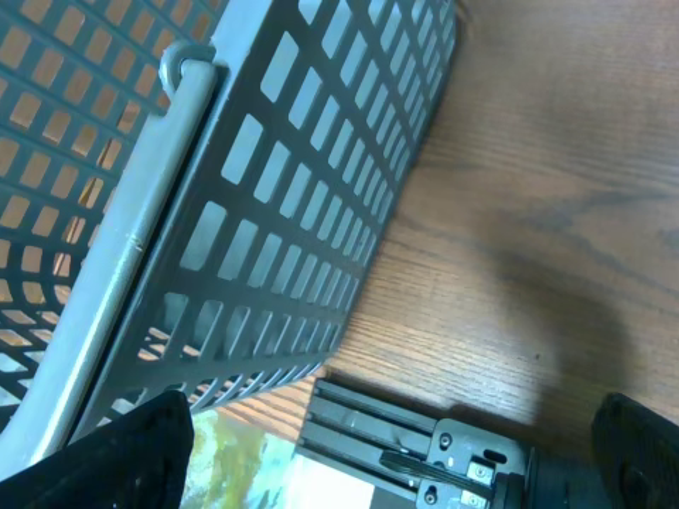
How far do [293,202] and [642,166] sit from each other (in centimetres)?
28.6

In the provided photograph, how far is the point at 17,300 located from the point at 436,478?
0.323 m

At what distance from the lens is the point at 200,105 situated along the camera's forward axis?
13.0 cm

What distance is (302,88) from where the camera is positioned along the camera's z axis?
0.180 m

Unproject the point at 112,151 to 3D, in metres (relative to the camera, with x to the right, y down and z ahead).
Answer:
(-0.187, -0.085, 0.402)

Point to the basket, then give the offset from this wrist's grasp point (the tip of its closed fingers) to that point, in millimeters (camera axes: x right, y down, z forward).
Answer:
(217, 212), offset (-49, -48, 61)

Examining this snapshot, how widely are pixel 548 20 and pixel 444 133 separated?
137 millimetres

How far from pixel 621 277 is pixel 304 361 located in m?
0.238

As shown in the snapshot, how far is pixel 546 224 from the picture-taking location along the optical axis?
13.78 inches

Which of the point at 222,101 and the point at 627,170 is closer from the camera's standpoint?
the point at 222,101

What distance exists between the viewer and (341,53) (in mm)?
201

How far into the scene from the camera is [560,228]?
0.345 metres

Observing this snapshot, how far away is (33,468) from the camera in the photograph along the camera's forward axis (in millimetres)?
70

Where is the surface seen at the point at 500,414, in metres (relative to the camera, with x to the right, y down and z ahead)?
(0.121, 0.121, 0.333)

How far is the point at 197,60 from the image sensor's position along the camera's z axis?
0.135 meters

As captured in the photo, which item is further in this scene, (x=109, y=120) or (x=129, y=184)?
(x=109, y=120)

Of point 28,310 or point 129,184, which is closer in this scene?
point 129,184

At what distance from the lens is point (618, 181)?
13.21 inches
